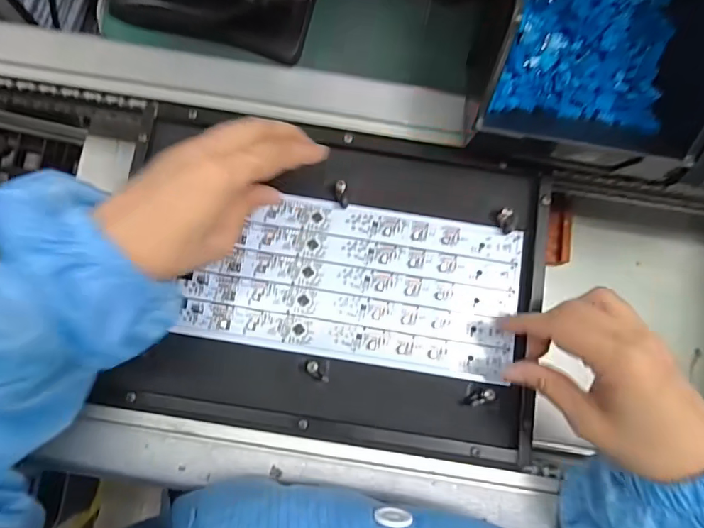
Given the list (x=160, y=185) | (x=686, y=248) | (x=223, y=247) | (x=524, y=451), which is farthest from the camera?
(x=686, y=248)

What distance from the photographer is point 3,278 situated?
0.216m

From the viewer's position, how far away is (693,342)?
492 millimetres

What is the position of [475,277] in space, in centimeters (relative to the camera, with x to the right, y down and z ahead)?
(9.6, 1.0, 37.7)

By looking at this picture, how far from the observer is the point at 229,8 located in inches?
14.71

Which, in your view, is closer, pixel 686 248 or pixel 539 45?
pixel 539 45

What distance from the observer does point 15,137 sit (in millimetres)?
929

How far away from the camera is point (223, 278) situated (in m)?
0.361

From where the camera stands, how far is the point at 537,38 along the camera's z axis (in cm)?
36.9

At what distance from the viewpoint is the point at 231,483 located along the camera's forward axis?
30.5 cm

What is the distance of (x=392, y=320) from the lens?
36.5 cm

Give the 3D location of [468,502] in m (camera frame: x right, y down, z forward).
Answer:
(0.080, 0.167, 0.336)

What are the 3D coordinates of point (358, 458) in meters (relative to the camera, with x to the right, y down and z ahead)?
(0.004, 0.140, 0.343)

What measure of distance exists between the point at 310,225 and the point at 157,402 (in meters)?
0.174

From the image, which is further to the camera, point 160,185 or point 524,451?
point 524,451

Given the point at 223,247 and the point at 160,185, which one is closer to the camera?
the point at 160,185

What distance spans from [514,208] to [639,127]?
10.3 cm

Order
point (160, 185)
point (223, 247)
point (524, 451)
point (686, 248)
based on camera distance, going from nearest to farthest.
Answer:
point (160, 185) < point (223, 247) < point (524, 451) < point (686, 248)

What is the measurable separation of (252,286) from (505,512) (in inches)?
9.53

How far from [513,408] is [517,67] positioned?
0.824 ft

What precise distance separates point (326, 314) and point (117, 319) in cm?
16.0

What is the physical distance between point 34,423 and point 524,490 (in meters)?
0.319

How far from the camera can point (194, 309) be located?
35.6 centimetres
